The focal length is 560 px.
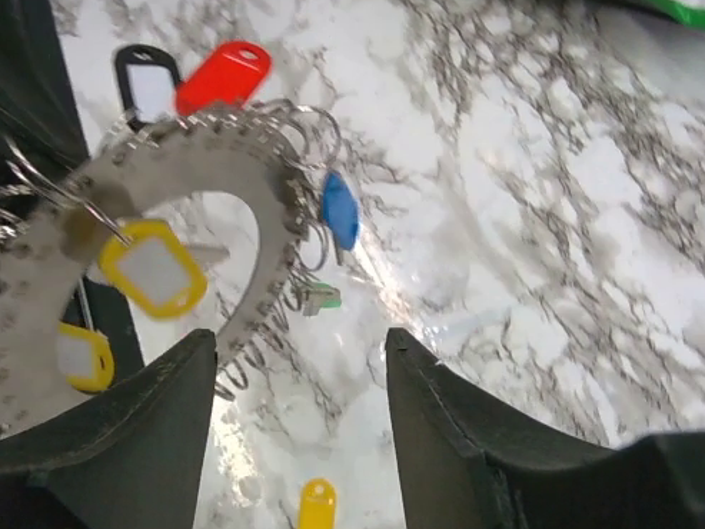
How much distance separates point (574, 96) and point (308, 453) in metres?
0.331

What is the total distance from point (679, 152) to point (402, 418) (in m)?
0.387

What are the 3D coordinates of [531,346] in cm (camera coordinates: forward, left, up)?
(37.4, -11.7, -5.4)

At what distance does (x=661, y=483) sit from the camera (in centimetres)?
3.7

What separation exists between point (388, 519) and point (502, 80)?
1.100 feet

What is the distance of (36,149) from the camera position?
13.0cm

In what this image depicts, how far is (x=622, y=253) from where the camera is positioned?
1.286 ft

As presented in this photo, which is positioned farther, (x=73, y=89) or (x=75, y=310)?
(x=73, y=89)

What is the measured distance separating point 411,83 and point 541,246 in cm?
17.0

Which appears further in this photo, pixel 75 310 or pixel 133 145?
pixel 75 310

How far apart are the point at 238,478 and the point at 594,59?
411 millimetres

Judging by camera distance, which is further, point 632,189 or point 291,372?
point 632,189

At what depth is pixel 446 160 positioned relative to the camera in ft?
1.413

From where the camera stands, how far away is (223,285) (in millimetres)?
410

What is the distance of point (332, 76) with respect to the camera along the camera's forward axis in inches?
18.47

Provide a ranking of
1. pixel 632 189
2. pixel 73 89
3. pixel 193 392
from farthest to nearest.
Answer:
pixel 73 89 → pixel 632 189 → pixel 193 392

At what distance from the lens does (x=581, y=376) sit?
36.5 cm

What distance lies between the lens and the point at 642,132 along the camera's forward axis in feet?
1.391

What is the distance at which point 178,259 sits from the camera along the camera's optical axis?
6.34 inches

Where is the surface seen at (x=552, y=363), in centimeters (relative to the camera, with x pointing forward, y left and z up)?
(36.9, -12.9, -6.4)

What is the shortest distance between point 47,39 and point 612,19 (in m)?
0.506

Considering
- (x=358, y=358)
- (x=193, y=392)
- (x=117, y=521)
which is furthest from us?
(x=358, y=358)

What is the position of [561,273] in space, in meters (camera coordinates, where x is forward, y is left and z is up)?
(0.391, -0.142, -0.006)
